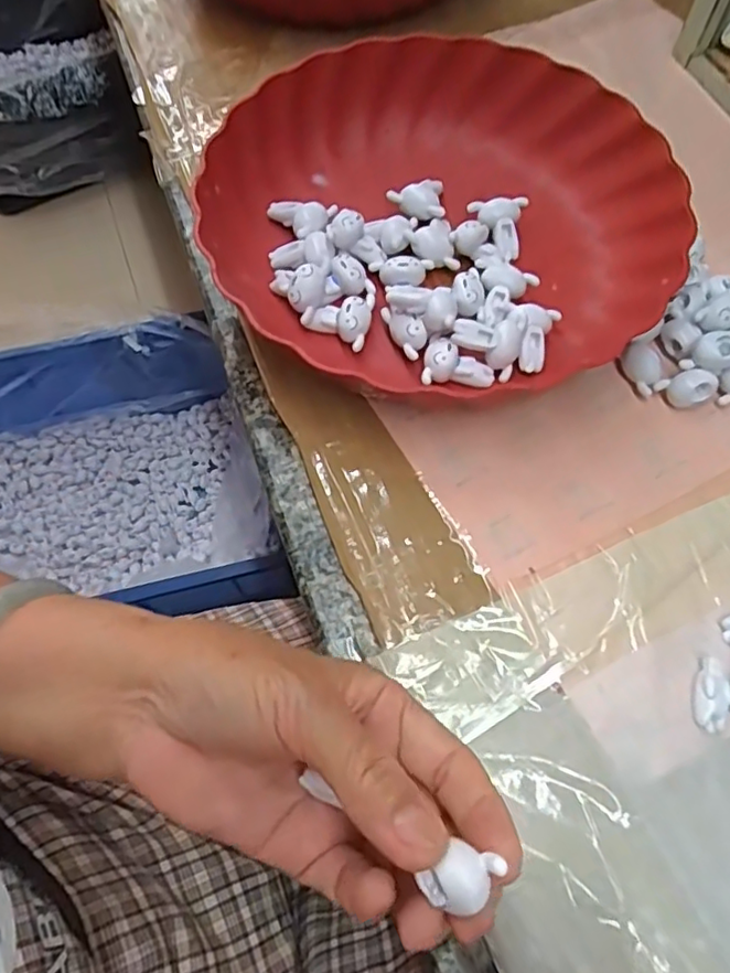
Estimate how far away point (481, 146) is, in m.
0.330
